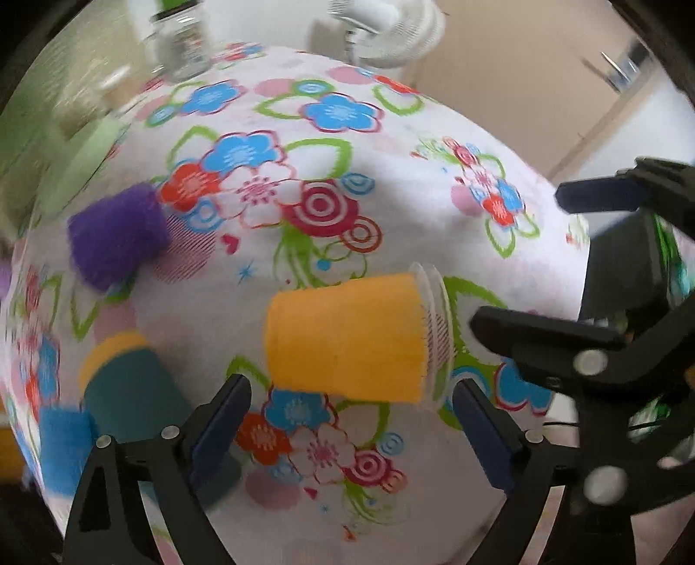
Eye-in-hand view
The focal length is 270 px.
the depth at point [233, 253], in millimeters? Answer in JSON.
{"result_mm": 178}
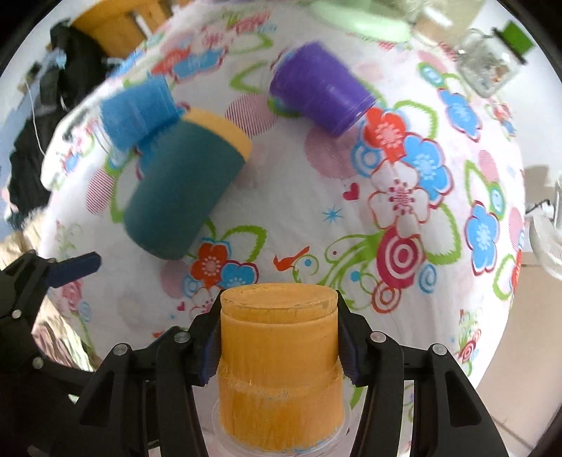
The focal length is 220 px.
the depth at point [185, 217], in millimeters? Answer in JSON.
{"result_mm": 140}
